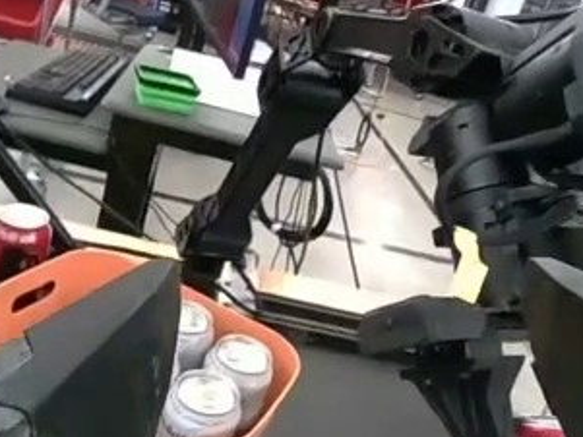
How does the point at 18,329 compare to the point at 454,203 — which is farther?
the point at 18,329

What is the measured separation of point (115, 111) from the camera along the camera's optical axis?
3.501 feet

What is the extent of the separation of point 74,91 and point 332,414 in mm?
809

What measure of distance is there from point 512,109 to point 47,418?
1.022 ft

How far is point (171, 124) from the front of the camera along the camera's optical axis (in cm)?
108.1

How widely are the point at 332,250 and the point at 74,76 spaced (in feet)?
6.280

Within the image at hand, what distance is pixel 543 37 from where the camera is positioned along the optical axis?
0.345 meters

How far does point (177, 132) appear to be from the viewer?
1.090 m

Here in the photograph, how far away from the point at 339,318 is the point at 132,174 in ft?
1.543

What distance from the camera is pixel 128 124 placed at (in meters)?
1.088

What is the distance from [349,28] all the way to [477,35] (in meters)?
0.172

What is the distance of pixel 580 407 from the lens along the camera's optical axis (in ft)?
0.296

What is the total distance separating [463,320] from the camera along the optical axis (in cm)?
27.8

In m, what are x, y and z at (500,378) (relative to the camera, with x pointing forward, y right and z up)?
(0.293, 0.096, -0.073)

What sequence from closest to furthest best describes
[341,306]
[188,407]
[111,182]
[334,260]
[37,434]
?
[37,434] < [188,407] < [341,306] < [111,182] < [334,260]

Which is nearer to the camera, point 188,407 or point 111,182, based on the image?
point 188,407

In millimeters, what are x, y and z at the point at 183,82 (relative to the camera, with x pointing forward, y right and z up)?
(1148, -201, 253)

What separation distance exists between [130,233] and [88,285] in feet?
1.358

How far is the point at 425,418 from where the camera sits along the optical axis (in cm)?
80.1

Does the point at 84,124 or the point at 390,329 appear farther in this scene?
the point at 84,124

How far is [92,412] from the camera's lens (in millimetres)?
74

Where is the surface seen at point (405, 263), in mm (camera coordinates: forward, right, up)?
(3146, 566, -221)

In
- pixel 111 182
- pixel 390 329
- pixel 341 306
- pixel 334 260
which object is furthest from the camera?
pixel 334 260
